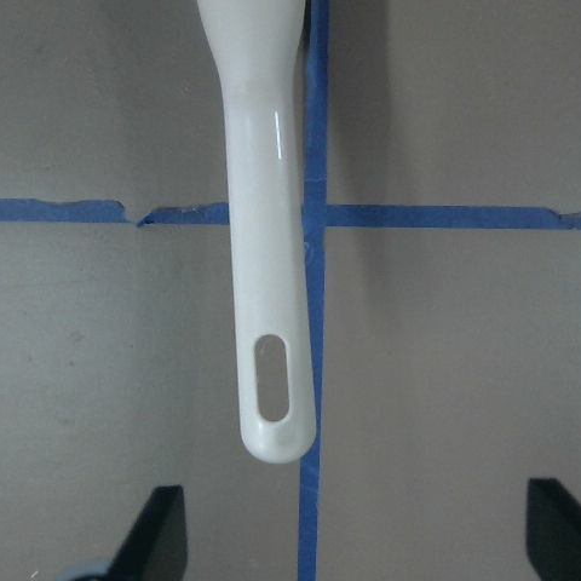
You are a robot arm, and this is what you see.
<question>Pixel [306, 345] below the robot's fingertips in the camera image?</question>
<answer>No.</answer>
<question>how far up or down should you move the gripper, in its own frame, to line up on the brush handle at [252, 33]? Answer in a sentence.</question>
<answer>In the gripper's own frame, the vertical correction needed to align with the brush handle at [252, 33] is 13.7 centimeters up.</answer>
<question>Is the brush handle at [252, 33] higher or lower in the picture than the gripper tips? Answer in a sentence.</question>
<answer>In the picture, the brush handle at [252, 33] appears higher than the gripper tips.</answer>
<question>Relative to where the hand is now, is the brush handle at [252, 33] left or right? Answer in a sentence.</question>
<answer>The brush handle at [252, 33] lies to the gripper's left.</answer>
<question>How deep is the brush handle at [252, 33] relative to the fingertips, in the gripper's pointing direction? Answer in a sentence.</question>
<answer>Only counting the approach direction, the brush handle at [252, 33] is forward of the fingertip plane by 3.0 centimeters.</answer>
